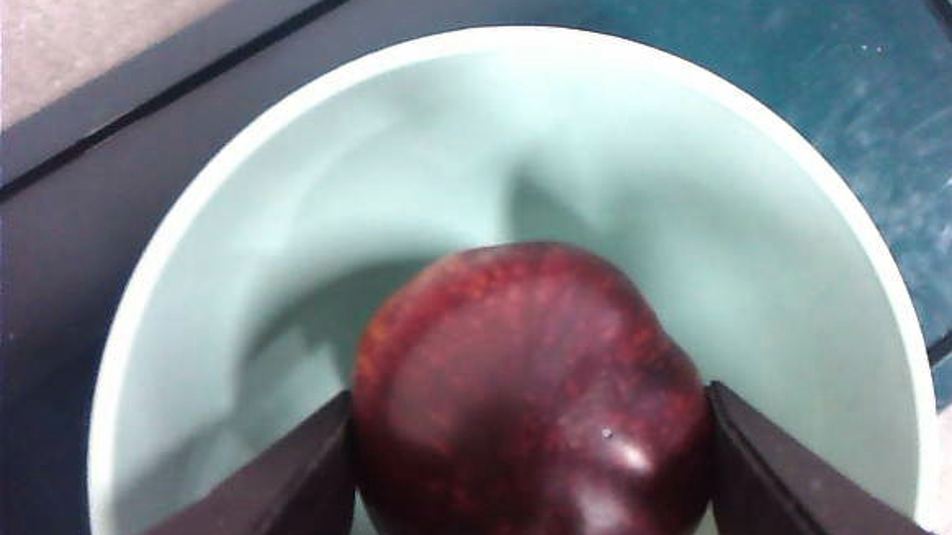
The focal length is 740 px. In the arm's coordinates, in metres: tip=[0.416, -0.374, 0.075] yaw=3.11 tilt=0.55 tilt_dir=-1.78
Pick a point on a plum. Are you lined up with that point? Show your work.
Plum: at (532, 426)
Where the gripper would land: (541, 408)
Gap right in the image ≈ -0.005 m
Gap up in the image ≈ 0.000 m
Image right, in the arm's axes = (cos(yaw), sin(yaw)) = (cos(3.11), sin(3.11)) = (-1.000, 0.032)
Image up, in the arm's axes = (-sin(yaw), cos(yaw)) = (-0.032, -1.000)
Move = gap right × image right + gap up × image up = -0.005 × (-1.000, 0.032) + 0.000 × (-0.032, -1.000) = (0.005, 0.000) m
New position = tip + move = (0.416, -0.374) + (0.005, 0.000) = (0.421, -0.374) m
Length of the move = √(0.005² + 0.000²) = 0.005 m
Lined up (within 0.02 m)? 0.005 < 0.02, so yes
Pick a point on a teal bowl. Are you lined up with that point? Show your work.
Teal bowl: at (655, 164)
Where the gripper would land: (541, 408)
Gap right in the image ≈ 0.021 m
Gap up in the image ≈ 0.043 m
Image right, in the arm's axes = (cos(yaw), sin(yaw)) = (cos(3.11), sin(3.11)) = (-1.000, 0.032)
Image up, in the arm's axes = (-sin(yaw), cos(yaw)) = (-0.032, -1.000)
Move = gap right × image right + gap up × image up = 0.021 × (-1.000, 0.032) + 0.043 × (-0.032, -1.000) = (-0.022, -0.042) m
New position = tip + move = (0.416, -0.374) + (-0.022, -0.042) = (0.394, -0.416) m
Length of the move = √((-0.022)² + (-0.042)²) = 0.047 m
Lined up (within 0.02 m)? 0.047 ≥ 0.02, so no
